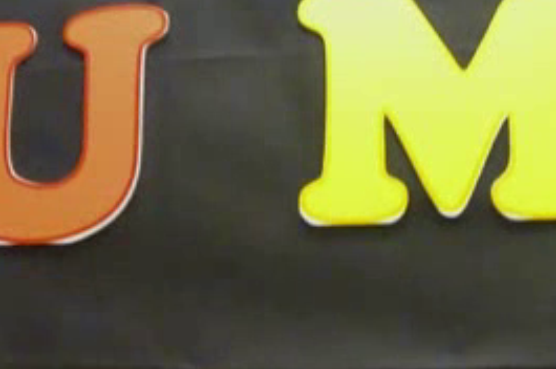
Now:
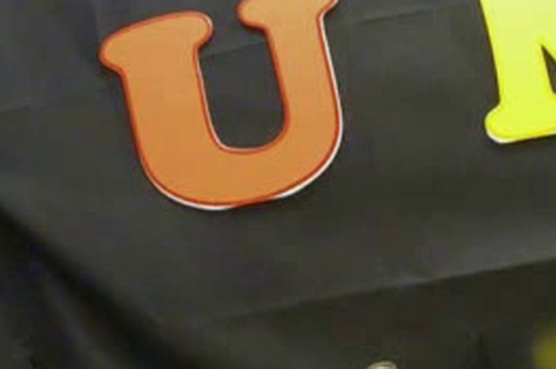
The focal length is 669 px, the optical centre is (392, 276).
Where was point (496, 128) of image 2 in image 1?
[310, 206]
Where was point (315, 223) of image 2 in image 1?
[96, 278]
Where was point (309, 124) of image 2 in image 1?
[104, 166]
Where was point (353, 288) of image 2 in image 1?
[107, 360]
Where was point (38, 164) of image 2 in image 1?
out of view
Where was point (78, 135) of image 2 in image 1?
out of view
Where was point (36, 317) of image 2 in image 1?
out of view
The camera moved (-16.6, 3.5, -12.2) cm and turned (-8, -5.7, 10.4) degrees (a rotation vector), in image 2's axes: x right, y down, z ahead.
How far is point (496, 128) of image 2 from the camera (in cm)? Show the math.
Match in image 1: (310, 206)
Lens distortion: too large to triangulate
Estimated depth ≈ 76.1 cm
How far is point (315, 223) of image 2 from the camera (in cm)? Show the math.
Match in image 1: (96, 278)
Lens distortion: too large to triangulate
Estimated depth ≈ 79.2 cm
